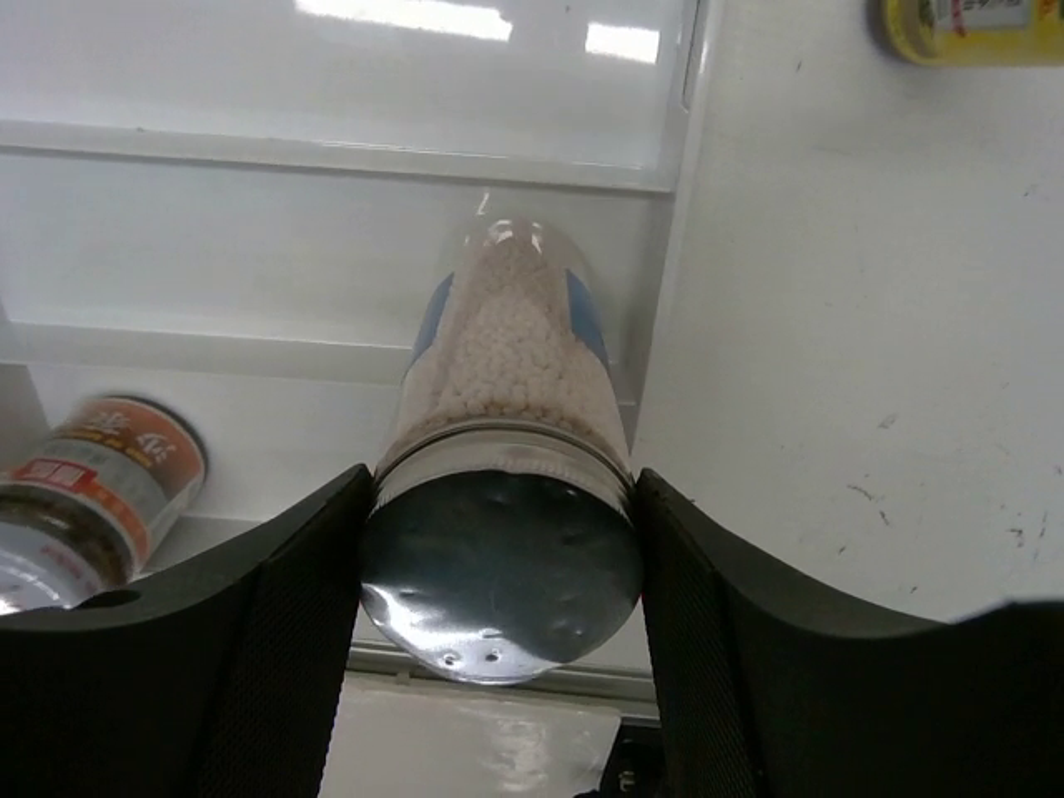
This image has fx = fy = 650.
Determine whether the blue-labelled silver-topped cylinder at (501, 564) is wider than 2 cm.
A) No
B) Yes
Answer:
B)
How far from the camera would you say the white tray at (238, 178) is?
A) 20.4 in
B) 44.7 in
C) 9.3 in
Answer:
C)
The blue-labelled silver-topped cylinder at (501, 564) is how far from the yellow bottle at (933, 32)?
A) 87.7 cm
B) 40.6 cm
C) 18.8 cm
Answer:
C)
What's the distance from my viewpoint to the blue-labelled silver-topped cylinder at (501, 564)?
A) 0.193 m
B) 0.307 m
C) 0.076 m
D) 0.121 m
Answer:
D)
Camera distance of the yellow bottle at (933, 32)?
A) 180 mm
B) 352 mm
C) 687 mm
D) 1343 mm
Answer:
A)
